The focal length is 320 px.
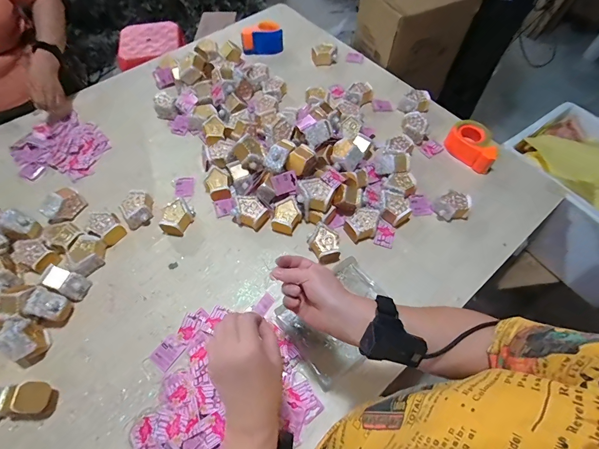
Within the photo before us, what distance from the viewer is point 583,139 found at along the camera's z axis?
1.003 metres

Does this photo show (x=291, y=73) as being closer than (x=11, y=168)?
No

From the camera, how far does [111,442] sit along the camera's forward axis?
0.556m

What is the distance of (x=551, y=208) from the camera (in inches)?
31.80

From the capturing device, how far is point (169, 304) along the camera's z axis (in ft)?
2.218

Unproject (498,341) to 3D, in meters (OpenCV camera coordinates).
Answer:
(0.233, 0.136, 0.375)

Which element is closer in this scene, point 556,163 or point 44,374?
point 44,374

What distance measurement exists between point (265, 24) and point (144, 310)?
0.959 m

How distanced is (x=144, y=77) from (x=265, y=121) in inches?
19.17

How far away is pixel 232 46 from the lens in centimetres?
102.6

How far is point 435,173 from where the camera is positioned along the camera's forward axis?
2.804ft

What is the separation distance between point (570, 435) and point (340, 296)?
9.40 inches

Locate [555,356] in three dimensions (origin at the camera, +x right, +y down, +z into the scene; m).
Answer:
(0.233, 0.120, 0.292)

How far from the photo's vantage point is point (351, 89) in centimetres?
95.1

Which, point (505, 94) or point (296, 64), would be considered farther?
point (505, 94)

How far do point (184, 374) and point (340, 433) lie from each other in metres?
0.342

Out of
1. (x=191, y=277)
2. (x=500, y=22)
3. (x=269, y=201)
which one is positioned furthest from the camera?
(x=500, y=22)

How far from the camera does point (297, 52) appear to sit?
1.089 m

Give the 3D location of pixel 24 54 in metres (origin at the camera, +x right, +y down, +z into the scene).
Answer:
(-0.738, -0.455, 0.861)

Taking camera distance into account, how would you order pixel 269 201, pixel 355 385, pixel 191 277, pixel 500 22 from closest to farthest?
pixel 355 385 → pixel 191 277 → pixel 269 201 → pixel 500 22

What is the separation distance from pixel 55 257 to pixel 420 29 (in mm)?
1262

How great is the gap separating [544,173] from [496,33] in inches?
39.85

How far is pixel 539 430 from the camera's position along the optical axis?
22.3 cm
